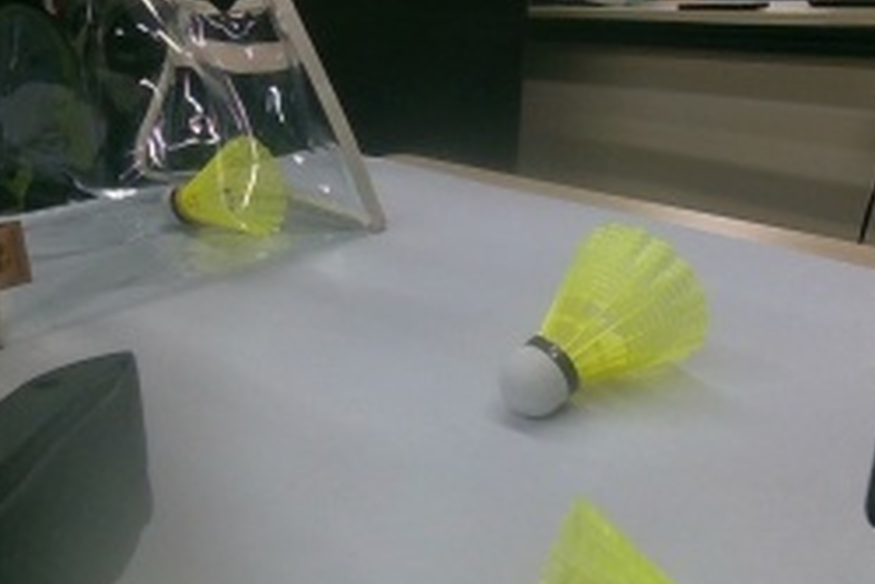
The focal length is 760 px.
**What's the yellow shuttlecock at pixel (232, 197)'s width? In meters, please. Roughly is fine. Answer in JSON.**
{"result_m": 0.06}

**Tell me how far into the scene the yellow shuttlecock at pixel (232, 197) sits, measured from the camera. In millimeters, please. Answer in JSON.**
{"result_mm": 482}

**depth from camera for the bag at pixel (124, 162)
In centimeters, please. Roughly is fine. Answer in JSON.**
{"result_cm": 45}

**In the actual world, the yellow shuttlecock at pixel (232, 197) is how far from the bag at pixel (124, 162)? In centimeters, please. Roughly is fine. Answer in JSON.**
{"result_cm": 7}

